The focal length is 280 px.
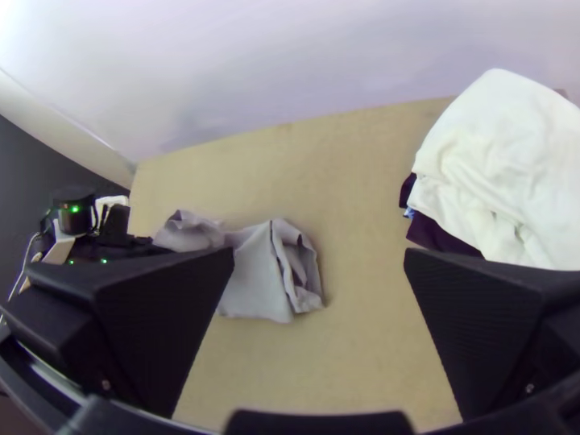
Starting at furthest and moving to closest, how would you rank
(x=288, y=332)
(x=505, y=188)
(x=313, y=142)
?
(x=313, y=142) → (x=288, y=332) → (x=505, y=188)

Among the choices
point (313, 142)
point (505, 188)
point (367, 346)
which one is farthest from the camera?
point (313, 142)

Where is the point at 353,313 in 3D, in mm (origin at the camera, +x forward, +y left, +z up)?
(406, -94, -152)

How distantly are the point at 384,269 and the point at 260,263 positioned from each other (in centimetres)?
19.2

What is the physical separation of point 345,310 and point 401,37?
515mm

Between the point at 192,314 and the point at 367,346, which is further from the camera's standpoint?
the point at 367,346

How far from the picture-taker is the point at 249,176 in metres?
0.584

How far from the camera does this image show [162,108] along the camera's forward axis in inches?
29.84

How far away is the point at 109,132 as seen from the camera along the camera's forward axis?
0.933m

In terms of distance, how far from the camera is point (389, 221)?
41.9 cm

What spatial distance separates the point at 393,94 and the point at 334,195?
1.063 feet

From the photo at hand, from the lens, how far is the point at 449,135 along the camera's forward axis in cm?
25.8

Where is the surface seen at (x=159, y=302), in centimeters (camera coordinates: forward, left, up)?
(6.5, 3.5, -2.3)

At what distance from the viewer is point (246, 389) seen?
0.449 metres

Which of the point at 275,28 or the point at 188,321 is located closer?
the point at 188,321

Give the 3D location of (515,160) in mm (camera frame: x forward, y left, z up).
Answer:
(200, -219, 49)

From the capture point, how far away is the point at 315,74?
570 millimetres

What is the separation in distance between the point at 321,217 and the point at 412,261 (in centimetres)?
38.0

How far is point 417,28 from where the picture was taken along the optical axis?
39.5 cm

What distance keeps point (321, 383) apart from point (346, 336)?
0.096 m

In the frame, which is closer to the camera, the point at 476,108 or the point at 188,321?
the point at 188,321

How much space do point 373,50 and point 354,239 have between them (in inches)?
15.09

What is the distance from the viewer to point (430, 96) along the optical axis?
559 mm
